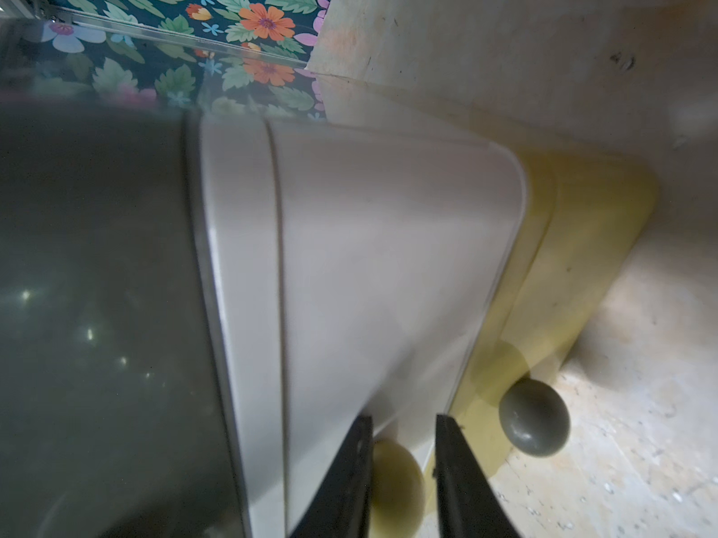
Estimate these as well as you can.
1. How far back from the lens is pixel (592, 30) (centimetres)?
The depth is 12 centimetres.
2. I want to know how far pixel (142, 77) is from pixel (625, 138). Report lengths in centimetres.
roughly 69 centimetres
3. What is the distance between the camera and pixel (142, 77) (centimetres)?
Roughly 55 centimetres.
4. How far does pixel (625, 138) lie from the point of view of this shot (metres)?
I'd say 0.11 metres.
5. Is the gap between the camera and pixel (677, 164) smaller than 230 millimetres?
Yes
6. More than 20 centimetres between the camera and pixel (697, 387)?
No
